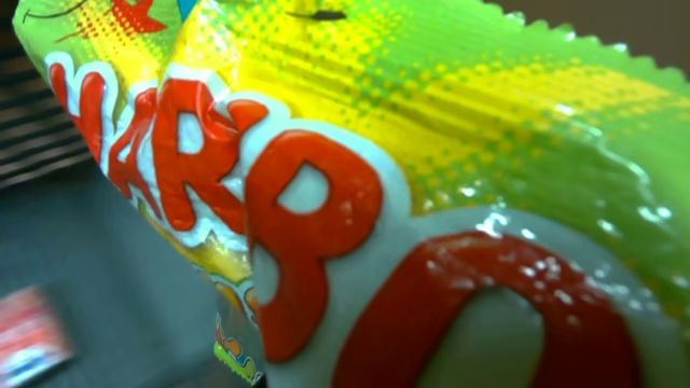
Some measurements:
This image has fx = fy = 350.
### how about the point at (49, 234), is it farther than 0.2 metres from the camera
Yes.

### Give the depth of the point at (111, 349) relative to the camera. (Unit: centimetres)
35 centimetres.

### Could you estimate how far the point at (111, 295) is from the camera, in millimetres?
356 millimetres.

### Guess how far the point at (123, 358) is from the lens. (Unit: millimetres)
347 millimetres.

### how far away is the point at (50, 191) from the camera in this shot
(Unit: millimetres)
354 millimetres.

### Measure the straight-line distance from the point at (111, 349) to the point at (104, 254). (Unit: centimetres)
10 centimetres.

